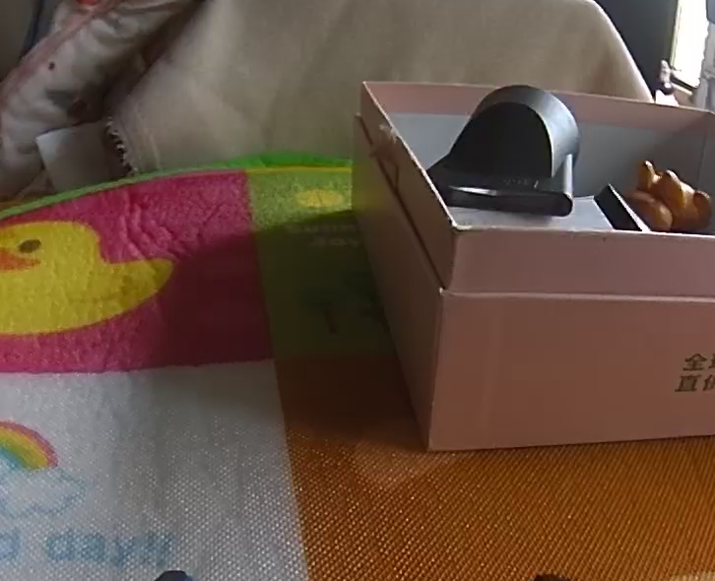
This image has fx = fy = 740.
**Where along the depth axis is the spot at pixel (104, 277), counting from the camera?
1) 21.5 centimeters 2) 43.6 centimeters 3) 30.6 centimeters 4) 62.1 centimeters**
3) 30.6 centimeters

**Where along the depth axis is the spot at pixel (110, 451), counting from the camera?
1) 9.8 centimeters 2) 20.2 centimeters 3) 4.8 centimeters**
2) 20.2 centimeters

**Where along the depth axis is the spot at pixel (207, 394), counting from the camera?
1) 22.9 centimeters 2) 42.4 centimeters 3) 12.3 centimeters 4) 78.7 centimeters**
1) 22.9 centimeters

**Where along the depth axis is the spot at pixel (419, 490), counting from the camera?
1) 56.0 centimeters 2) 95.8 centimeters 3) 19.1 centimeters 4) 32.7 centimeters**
3) 19.1 centimeters

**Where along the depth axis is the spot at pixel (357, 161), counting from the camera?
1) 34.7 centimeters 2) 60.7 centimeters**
1) 34.7 centimeters

